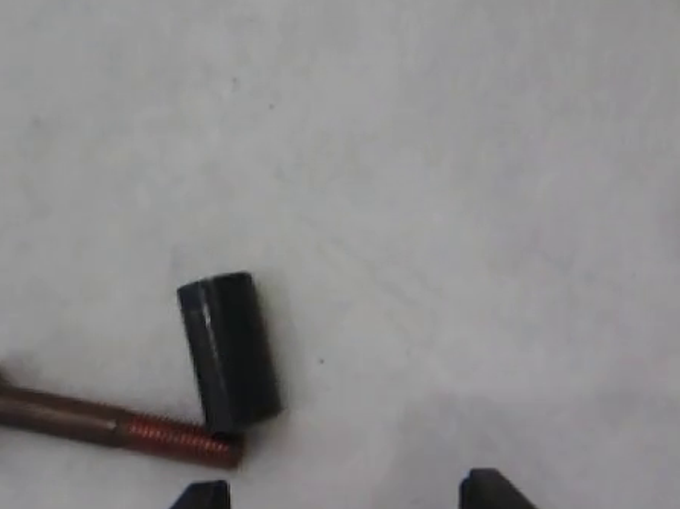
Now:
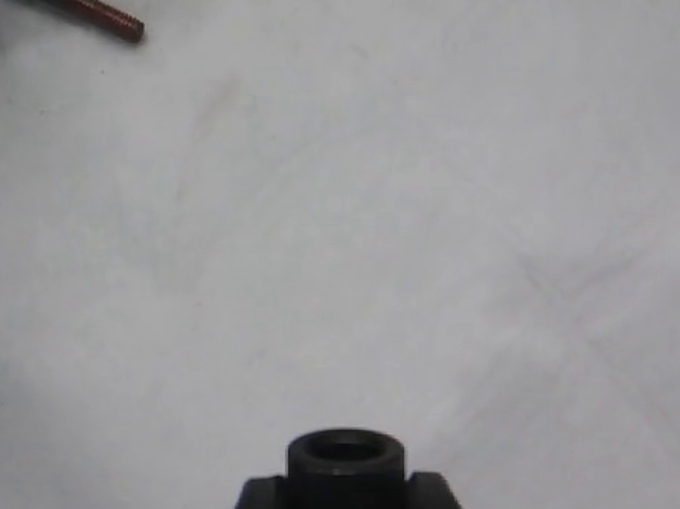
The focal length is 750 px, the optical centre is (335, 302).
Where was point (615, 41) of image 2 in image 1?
out of view
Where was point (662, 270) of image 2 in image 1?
out of view
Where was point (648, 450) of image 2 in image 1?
out of view
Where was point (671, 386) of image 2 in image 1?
out of view
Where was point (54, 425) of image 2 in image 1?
out of view
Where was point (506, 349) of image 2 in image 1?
out of view
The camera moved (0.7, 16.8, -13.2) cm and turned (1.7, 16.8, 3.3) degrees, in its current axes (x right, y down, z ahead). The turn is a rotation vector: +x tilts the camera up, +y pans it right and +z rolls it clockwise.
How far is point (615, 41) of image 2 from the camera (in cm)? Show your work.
Same point in image 1: out of view, so can't triangulate
Depth ≈ 33.6 cm
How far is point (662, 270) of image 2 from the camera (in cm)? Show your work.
Same point in image 1: out of view, so can't triangulate
Depth ≈ 33.7 cm
